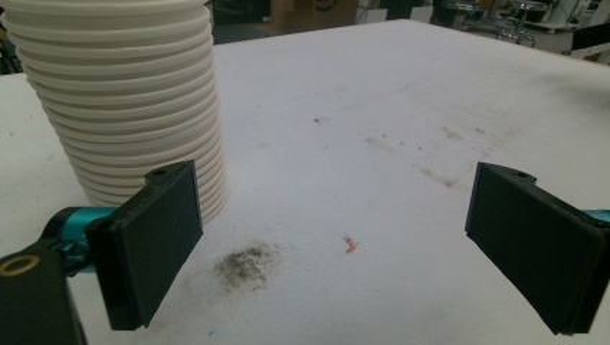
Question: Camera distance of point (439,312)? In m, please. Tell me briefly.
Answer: Point (439,312) lies at roughly 0.137 metres from the camera.

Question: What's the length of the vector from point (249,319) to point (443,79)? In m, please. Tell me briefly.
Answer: Taking depth into account, point (249,319) and point (443,79) are 0.366 metres apart.

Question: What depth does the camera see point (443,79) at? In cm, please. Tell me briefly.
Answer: In this image, the depth of point (443,79) is roughly 38.4 centimetres.

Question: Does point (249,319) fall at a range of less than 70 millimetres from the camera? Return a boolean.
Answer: false

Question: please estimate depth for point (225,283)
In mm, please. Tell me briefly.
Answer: In this image, the depth of point (225,283) is roughly 141 millimetres.

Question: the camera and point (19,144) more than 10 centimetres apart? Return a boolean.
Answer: true

